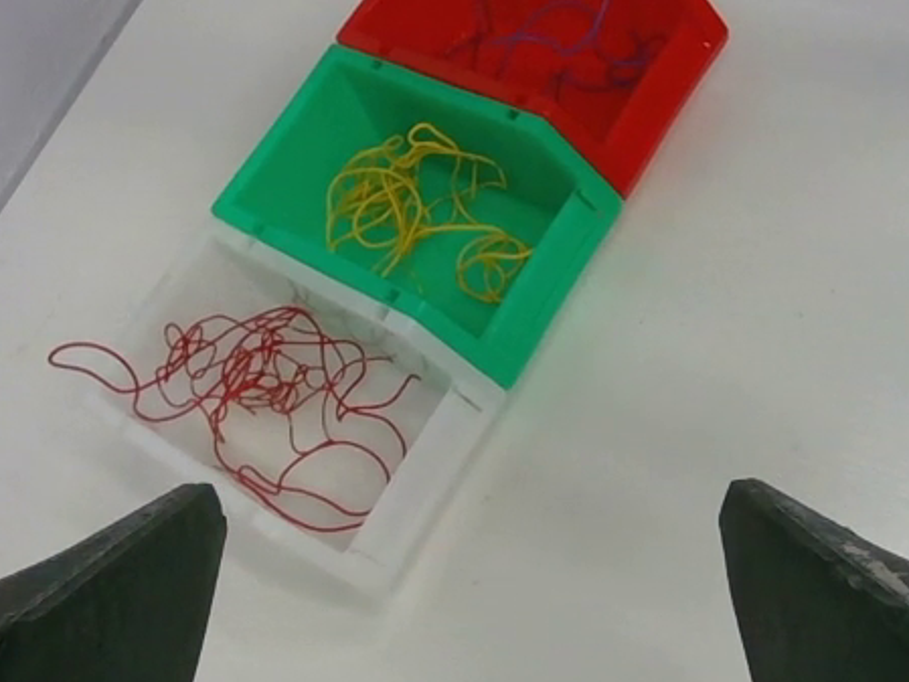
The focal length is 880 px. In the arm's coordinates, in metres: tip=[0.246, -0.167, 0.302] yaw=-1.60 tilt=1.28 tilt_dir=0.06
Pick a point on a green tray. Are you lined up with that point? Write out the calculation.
Green tray: pixel (262, 207)
Where the gripper would land if lowered vertically: (652, 650)
Gap right in the image ≈ -0.185 m
Gap up in the image ≈ 0.233 m
Image right, in the arm's axes = (cos(yaw), sin(yaw)) = (cos(-1.60), sin(-1.60)) = (-0.029, -1.000)
Image up, in the arm's axes = (-sin(yaw), cos(yaw)) = (1.000, -0.029)
Move = gap right × image right + gap up × image up = -0.185 × (-0.029, -1.000) + 0.233 × (1.000, -0.029) = (0.238, 0.178) m
Target = tip + move = (0.246, -0.167) + (0.238, 0.178) = (0.484, 0.011) m
Length of the move = √(0.238² + 0.178²) = 0.297 m
Lined up (within 0.02 m)? 0.297 ≥ 0.02, so no
